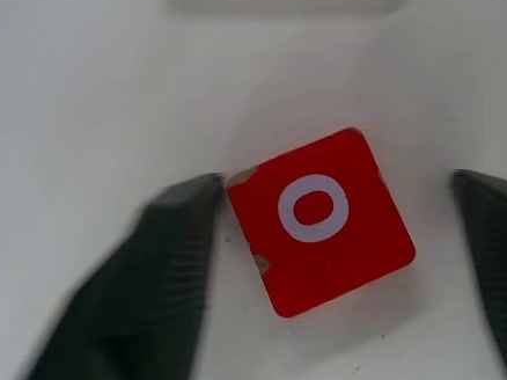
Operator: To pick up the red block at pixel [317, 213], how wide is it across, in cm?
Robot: 3.0 centimeters
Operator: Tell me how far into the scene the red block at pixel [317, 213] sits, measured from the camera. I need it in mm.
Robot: 92 millimeters
